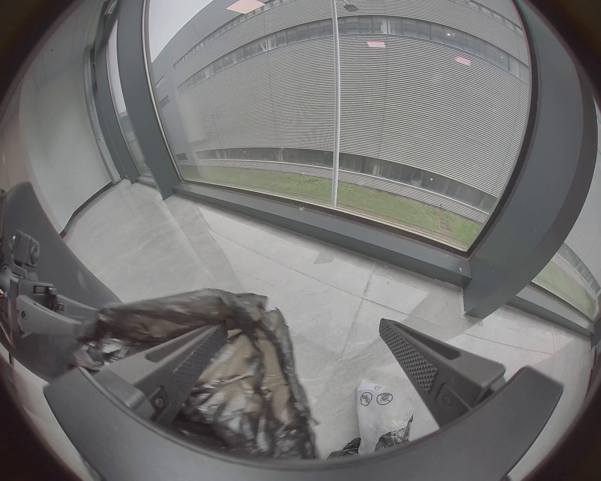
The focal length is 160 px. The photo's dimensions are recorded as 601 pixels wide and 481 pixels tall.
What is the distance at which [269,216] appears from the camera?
0.519 metres

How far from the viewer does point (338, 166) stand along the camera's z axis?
15.48 inches

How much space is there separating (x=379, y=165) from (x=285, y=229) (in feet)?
1.060

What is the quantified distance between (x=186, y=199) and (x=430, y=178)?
3.408 ft

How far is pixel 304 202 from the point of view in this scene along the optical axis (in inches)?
20.04

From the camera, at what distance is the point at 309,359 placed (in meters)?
0.254

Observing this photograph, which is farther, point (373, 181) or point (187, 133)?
point (187, 133)

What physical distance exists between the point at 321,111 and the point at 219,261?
47.3 centimetres

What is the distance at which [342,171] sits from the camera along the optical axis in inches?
15.61

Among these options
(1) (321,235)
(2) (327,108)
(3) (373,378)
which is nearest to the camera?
(3) (373,378)

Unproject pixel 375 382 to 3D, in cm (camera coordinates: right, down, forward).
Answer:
(13.3, 24.4, 21.1)

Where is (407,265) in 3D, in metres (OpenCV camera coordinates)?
(0.269, 0.058, 0.354)

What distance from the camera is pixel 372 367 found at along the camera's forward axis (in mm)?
231

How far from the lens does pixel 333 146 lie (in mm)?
365

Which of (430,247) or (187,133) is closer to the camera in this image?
(430,247)

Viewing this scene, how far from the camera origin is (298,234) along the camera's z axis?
1.604 ft

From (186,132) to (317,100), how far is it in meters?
0.666

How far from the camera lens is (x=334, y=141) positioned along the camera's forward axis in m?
0.356

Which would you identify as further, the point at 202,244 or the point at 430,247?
the point at 202,244

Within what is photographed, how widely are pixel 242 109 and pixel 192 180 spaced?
0.606 meters

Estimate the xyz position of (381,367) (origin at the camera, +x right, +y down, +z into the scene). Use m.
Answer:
(0.149, 0.226, 0.227)

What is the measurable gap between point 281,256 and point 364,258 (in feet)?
0.714

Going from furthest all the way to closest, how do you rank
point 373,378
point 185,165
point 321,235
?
point 185,165 → point 321,235 → point 373,378
